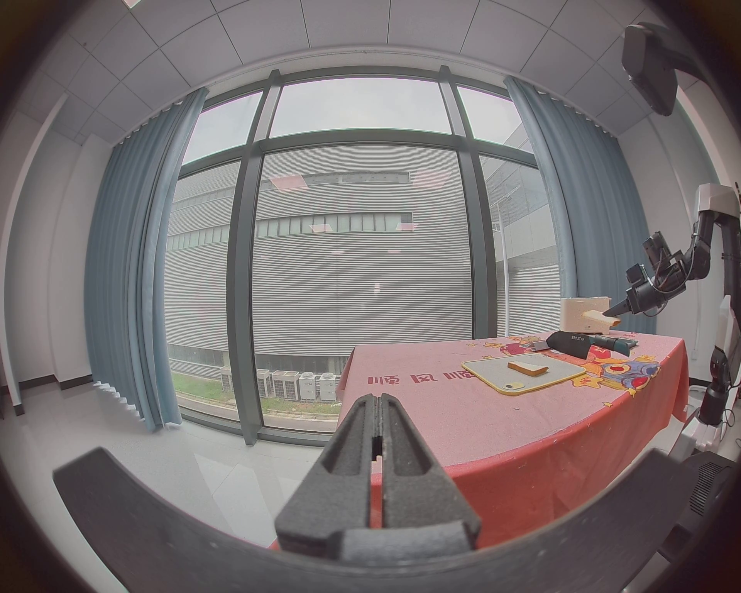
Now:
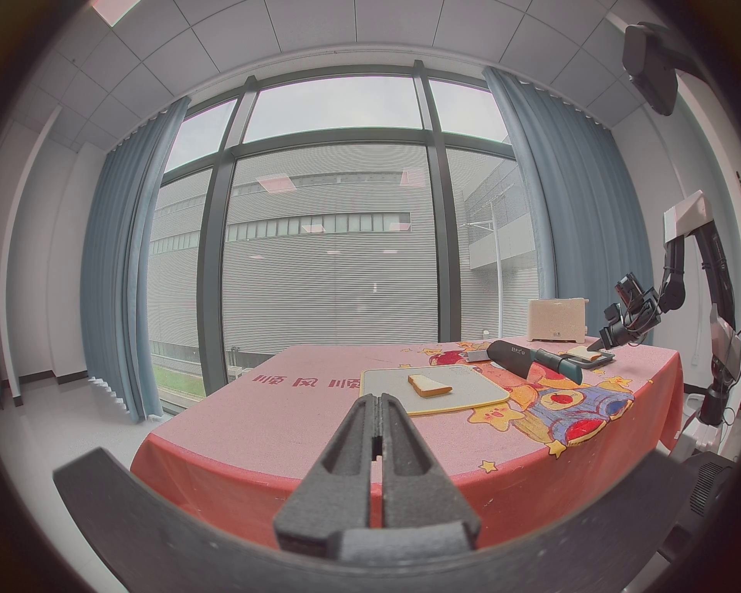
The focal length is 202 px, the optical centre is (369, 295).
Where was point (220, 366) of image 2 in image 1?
[250, 369]
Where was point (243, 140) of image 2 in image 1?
[269, 135]
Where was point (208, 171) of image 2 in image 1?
[231, 166]
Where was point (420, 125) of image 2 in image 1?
[448, 130]
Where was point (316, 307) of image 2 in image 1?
[357, 306]
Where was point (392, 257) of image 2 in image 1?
[430, 257]
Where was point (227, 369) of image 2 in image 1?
[257, 372]
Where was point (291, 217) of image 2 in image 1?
[329, 215]
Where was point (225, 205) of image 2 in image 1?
[254, 199]
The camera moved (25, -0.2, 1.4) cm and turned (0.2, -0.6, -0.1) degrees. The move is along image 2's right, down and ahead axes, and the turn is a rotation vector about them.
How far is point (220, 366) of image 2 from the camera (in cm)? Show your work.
Same point in image 1: (250, 369)
Lens distortion: too large to triangulate
Estimated depth: about 109.9 cm
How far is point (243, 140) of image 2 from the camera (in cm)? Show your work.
Same point in image 1: (269, 135)
Lens distortion: too large to triangulate
Estimated depth: about 117.9 cm
